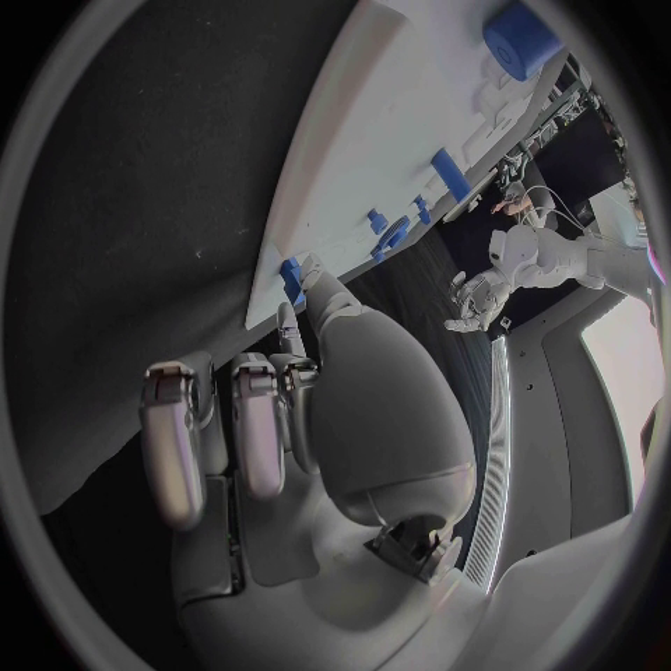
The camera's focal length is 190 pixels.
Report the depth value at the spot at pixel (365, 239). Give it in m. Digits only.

0.229

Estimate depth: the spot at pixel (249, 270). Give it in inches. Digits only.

5.0

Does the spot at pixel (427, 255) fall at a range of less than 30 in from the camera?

no

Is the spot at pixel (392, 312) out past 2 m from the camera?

no

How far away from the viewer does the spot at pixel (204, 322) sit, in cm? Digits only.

13.0

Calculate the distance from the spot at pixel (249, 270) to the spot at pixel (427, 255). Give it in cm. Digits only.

196.5

